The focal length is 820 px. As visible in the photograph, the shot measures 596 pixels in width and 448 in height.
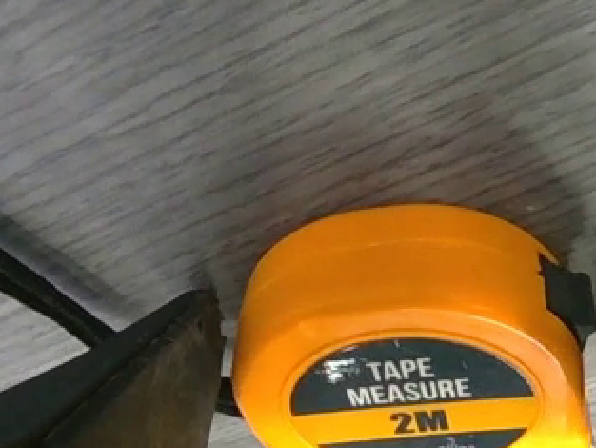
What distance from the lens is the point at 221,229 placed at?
0.14 meters

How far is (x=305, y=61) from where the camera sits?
0.11m

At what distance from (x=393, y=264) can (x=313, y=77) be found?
0.03 m

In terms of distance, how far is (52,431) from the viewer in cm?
9.1

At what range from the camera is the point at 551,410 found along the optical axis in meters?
0.13

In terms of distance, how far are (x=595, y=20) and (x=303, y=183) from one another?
0.05m

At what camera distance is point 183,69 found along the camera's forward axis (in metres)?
0.12

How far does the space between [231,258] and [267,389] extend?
23 mm

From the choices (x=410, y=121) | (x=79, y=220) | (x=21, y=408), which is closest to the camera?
(x=21, y=408)

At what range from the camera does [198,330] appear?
144mm

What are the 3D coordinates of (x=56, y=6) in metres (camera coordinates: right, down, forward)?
(-0.031, -0.028, 0.112)

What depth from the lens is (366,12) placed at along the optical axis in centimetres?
10.7

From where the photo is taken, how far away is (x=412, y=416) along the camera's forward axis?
0.14 metres

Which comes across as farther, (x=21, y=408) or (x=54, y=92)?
(x=54, y=92)

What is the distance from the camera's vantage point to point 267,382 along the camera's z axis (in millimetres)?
135

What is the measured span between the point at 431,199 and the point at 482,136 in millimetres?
15

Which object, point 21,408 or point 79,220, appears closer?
point 21,408

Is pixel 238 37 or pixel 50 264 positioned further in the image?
pixel 50 264

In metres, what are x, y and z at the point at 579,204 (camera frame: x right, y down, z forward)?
(0.045, -0.003, 0.126)

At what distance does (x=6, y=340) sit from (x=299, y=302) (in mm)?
69

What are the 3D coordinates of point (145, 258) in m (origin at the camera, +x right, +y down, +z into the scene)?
(-0.025, 0.006, 0.146)

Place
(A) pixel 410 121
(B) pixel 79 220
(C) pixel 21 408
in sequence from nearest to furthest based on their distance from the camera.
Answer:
(C) pixel 21 408 → (A) pixel 410 121 → (B) pixel 79 220

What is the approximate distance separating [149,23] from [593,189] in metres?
0.07
